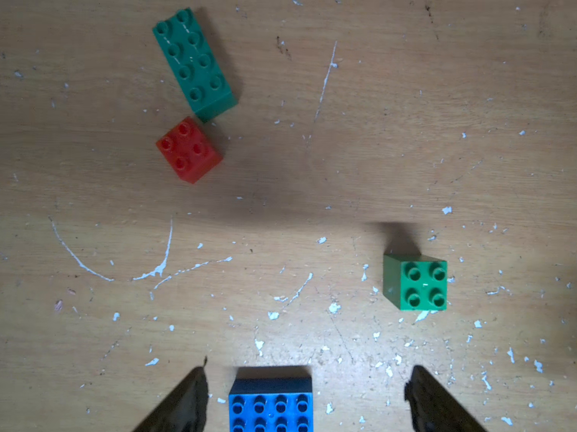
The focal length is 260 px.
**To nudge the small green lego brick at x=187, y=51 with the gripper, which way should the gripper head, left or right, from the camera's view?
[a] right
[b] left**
b

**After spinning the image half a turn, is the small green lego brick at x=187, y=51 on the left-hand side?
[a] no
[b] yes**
a

